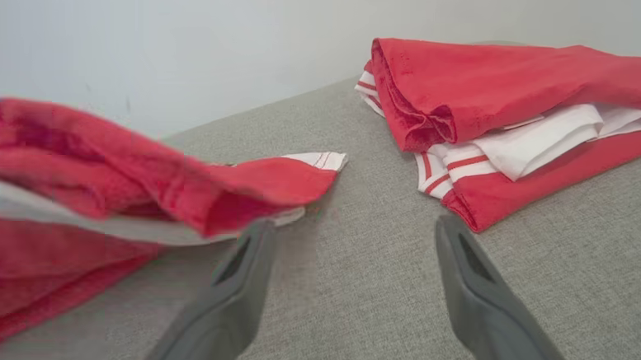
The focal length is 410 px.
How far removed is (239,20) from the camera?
1.784 ft

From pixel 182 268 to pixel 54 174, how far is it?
9.1 cm

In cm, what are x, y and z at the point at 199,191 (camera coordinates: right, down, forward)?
(-5.0, 0.5, 17.5)

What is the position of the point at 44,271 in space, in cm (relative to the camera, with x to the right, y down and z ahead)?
(-13.5, 4.5, 20.8)

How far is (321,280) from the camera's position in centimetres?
20.6

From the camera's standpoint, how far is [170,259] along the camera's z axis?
24.7 cm

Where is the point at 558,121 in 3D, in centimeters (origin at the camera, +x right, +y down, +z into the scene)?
(13.5, -3.4, 21.8)

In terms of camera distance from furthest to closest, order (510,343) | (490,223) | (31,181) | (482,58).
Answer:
(482,58) > (490,223) > (31,181) > (510,343)

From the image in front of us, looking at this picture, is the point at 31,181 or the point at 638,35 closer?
the point at 31,181

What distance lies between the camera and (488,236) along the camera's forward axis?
20.1cm

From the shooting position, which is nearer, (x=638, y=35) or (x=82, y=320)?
(x=82, y=320)

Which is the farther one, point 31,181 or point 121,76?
point 121,76

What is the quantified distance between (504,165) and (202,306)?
0.183 meters

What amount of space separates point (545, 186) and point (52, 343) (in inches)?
10.83

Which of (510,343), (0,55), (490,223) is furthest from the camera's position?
(0,55)

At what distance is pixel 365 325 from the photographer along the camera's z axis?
0.178 meters

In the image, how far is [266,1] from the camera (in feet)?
1.763

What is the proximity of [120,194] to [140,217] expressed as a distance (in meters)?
0.019

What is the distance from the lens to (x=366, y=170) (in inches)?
10.79

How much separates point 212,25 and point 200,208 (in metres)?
0.428

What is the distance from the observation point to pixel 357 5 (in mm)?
551

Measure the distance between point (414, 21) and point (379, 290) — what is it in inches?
18.80

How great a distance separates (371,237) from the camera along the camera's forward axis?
221 mm
